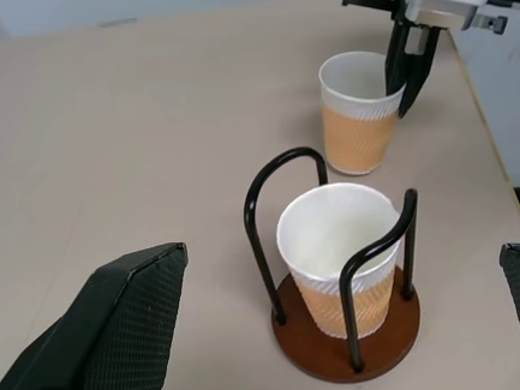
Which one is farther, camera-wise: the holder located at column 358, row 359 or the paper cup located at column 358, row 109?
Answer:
paper cup
